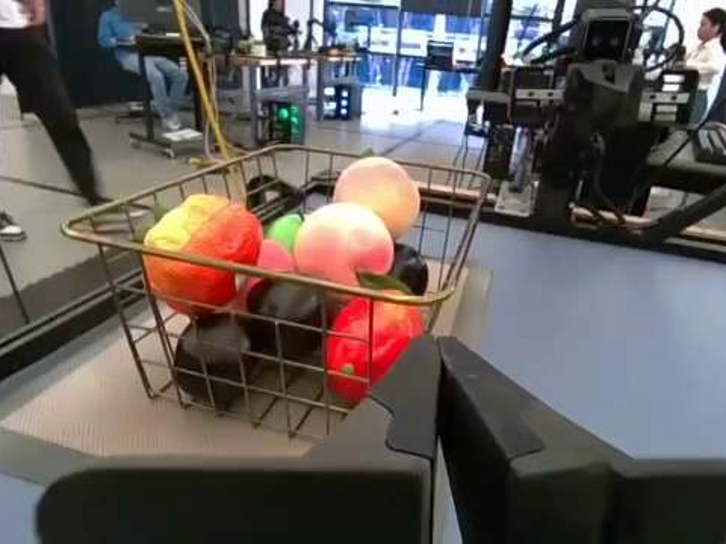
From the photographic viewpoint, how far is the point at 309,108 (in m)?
4.967

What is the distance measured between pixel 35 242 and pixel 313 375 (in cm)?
295.4

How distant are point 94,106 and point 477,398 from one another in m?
6.159

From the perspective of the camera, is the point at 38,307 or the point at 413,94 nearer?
the point at 38,307

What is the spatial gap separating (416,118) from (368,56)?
2.546ft

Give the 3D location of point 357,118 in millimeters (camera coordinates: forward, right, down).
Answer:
(5122, -48, -1596)

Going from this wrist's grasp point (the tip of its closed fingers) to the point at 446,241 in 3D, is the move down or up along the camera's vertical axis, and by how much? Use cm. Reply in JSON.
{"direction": "up", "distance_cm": 6.1}

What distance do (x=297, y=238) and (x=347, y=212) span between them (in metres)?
0.043

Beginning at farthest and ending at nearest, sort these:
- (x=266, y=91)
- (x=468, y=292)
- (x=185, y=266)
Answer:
(x=266, y=91) → (x=468, y=292) → (x=185, y=266)

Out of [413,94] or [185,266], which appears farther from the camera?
[413,94]

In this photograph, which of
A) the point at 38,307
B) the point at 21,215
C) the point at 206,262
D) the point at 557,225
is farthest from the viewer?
the point at 21,215

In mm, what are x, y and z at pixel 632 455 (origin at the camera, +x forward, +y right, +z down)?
(317, 182, 124)

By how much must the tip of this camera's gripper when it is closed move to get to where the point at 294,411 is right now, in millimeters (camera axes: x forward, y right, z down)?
(228, -62, 75)

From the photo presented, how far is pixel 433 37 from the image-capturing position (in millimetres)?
4791

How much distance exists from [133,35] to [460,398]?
488.3 cm

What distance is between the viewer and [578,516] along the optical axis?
0.125 ft

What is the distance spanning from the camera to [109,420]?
0.320m

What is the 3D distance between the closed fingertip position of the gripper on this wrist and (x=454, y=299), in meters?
0.399

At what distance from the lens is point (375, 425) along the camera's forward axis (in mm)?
66

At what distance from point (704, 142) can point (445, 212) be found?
63.8cm

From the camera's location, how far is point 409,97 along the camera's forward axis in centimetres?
505.2

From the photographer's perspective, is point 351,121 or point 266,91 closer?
point 266,91

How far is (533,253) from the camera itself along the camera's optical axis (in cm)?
64.0

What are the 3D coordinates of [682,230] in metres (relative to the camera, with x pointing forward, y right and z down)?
(0.652, 0.443, -0.058)

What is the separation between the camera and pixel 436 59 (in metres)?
4.862

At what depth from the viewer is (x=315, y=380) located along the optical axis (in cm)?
36.5

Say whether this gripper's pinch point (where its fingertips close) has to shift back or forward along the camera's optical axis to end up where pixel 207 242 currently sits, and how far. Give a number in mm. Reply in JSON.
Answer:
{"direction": "forward", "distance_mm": 206}
